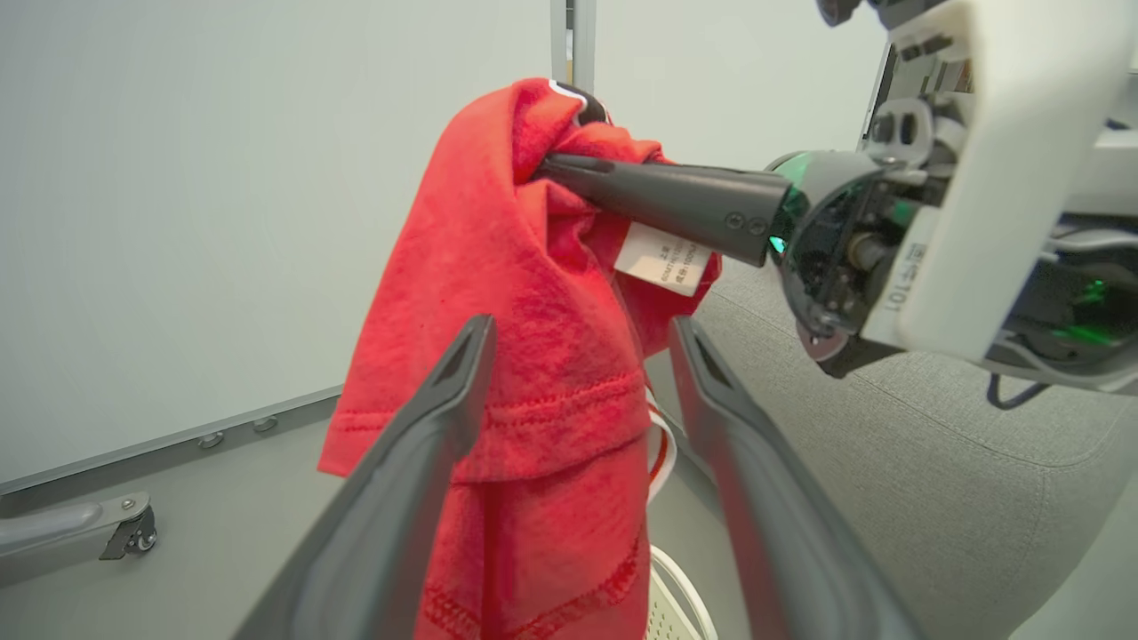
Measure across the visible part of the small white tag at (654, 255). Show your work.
Actual size ≈ 2.6 cm
Endpoints: (624, 244), (701, 273)
Size in the image = √((701 − 624)² + (273 − 244)²) = 82 px
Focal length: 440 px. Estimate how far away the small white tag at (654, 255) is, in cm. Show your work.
Depth = focal length × actual size ÷ size in the image = 440 × 2.6 ÷ 82 = 14.0 cm
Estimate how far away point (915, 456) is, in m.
0.383
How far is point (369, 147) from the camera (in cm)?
65.0
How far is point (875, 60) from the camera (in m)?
1.147
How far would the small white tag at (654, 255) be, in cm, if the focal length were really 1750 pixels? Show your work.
Depth = focal length × actual size ÷ size in the image = 1750 × 2.6 ÷ 82 = 55.5 cm
